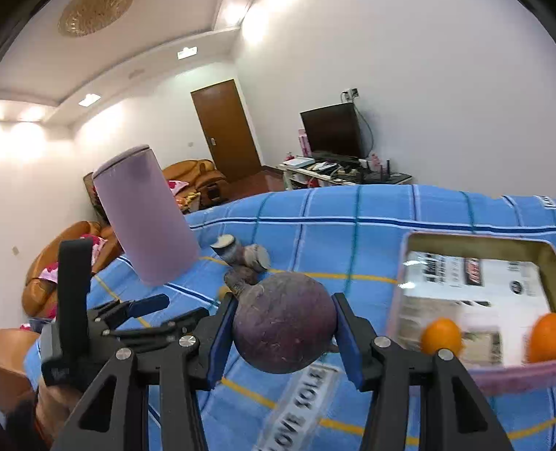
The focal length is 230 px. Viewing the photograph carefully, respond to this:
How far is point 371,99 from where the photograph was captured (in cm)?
134.9

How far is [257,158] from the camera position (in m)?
4.434

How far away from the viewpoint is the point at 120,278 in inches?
15.08

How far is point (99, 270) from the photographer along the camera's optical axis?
1703mm

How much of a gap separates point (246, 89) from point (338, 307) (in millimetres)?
4422

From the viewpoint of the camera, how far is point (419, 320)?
0.162 m

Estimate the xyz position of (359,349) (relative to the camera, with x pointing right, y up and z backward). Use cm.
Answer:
(3.0, -4.5, -6.9)

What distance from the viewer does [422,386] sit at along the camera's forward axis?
0.179ft

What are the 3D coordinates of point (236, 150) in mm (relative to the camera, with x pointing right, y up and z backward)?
(-815, 1490, -4232)

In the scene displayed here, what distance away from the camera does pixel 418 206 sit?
24.5 centimetres

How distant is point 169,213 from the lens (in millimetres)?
351

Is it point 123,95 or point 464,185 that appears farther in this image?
point 123,95

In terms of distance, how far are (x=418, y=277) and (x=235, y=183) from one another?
428.6 centimetres

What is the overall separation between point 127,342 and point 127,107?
15.624 feet

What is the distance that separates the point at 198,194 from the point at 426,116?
7.375 ft

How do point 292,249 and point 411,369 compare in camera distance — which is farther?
point 292,249

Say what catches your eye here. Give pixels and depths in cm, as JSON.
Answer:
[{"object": "pink box", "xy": [400, 281], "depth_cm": 19.6}, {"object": "round purple fruit", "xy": [283, 332], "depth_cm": 8.4}]
